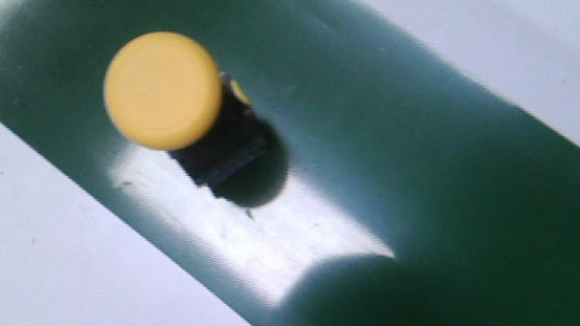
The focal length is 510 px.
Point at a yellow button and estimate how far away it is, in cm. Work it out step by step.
Pixel: (163, 88)
Edge pixels: (104, 91), (221, 91)
Size in pixels = 221 - 104 = 117 px
True size ≈ 2.9 cm
Distance = focal length · true size / size in pixels = 510 · 2.9 / 117 = 12.6 cm
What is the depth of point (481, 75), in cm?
28.7
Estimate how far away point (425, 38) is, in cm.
29.2
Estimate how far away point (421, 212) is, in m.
0.222
